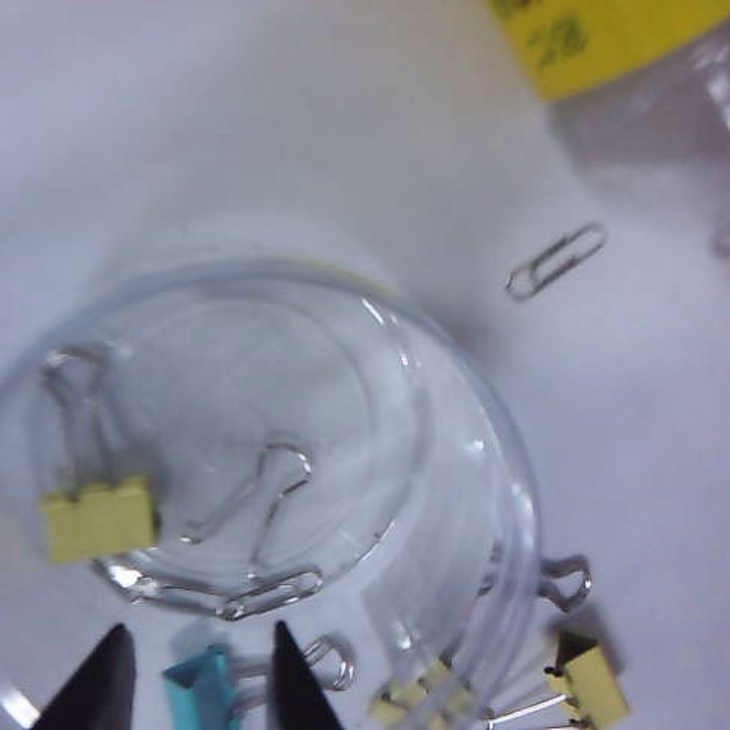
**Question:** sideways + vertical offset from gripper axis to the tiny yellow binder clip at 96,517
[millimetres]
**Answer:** left: 33 / down: 33

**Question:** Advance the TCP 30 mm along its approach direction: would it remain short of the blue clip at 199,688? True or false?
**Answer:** true

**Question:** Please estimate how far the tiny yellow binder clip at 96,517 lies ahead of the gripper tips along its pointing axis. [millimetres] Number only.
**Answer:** 55

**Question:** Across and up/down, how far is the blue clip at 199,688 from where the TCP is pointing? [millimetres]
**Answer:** left: 10 / down: 82

